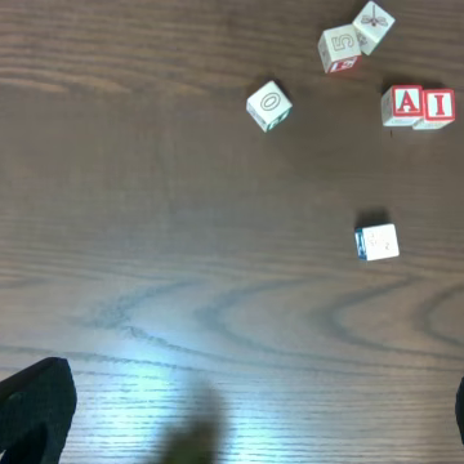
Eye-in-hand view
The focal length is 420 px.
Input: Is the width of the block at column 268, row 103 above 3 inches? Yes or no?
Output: No.
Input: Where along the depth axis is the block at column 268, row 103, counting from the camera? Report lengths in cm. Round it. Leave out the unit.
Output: 38
